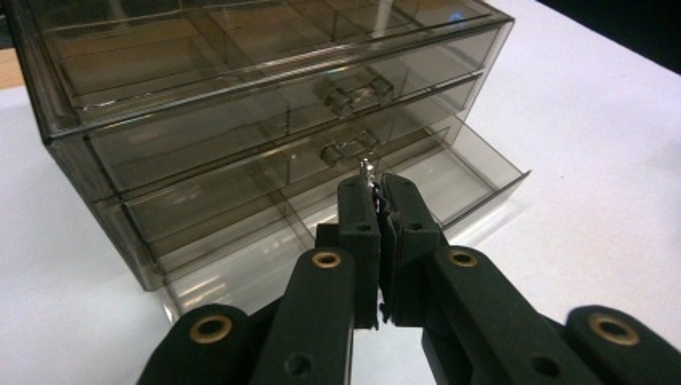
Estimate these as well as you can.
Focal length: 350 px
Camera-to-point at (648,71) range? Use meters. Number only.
0.427

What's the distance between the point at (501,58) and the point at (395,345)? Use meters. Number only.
0.350

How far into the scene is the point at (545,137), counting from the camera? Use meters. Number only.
0.311

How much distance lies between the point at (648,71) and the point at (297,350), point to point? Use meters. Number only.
0.565

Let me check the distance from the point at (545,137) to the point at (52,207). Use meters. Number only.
0.373

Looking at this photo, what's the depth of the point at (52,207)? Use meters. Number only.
0.201

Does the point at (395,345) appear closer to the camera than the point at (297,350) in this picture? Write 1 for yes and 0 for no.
0

